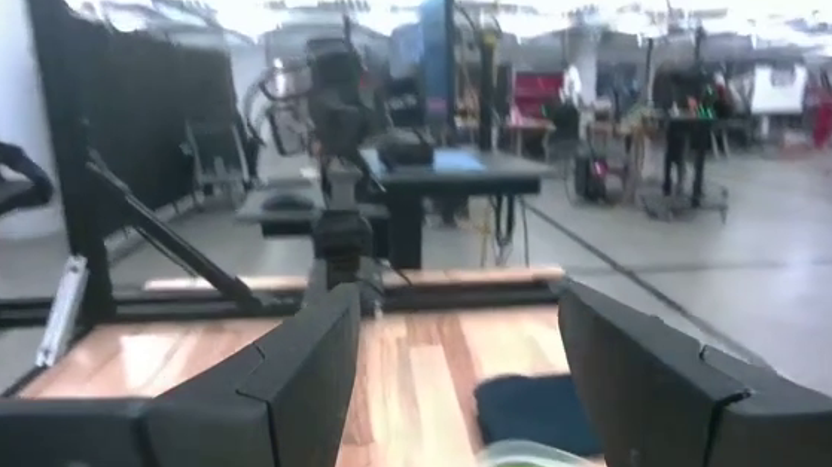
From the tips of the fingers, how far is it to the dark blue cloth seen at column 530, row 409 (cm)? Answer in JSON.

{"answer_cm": 43.1}

